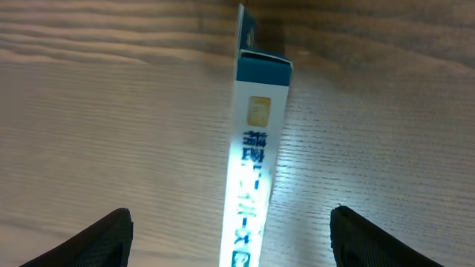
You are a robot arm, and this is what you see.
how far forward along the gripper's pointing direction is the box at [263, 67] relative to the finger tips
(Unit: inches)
About 0.7 in

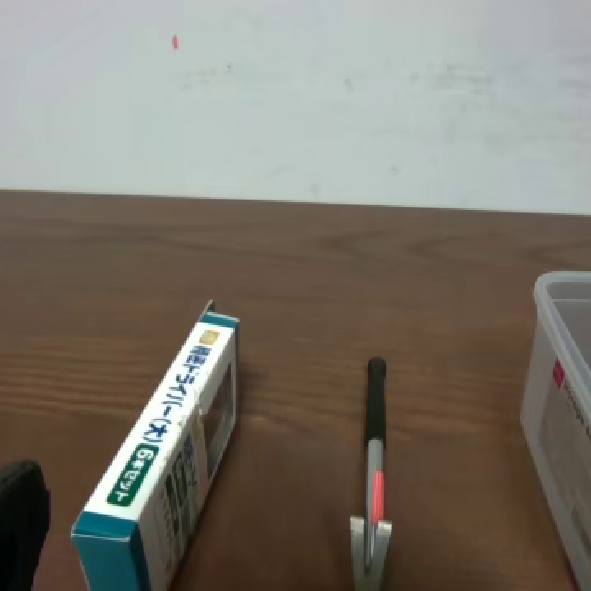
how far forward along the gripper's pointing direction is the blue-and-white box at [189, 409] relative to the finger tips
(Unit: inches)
About 4.7 in

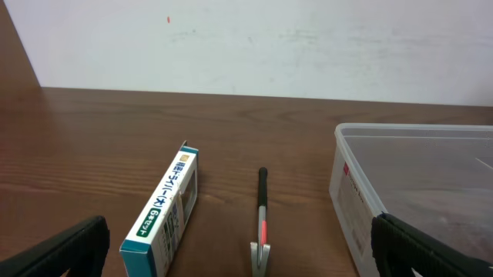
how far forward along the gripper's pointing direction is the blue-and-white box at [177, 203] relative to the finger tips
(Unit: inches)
About 4.6 in

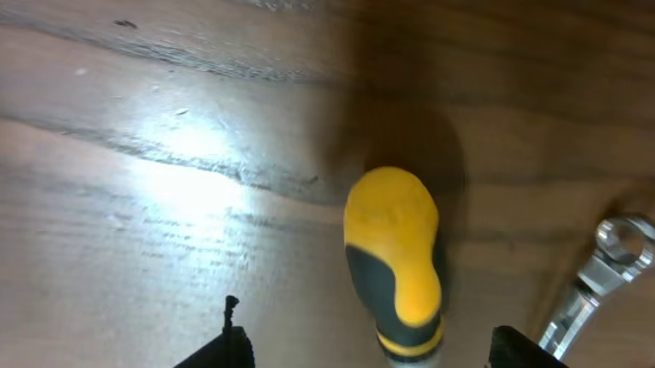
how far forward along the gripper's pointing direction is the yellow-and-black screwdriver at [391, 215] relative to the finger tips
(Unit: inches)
About 0.7 in

